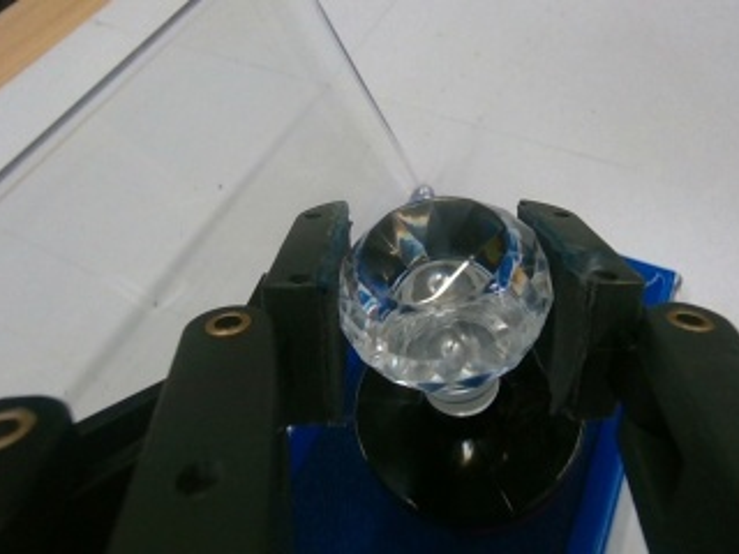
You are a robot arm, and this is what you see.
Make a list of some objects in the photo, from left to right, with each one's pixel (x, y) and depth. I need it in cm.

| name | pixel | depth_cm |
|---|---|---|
| blue plastic tray | [338, 504] | 12.3 |
| black round base | [493, 467] | 11.7 |

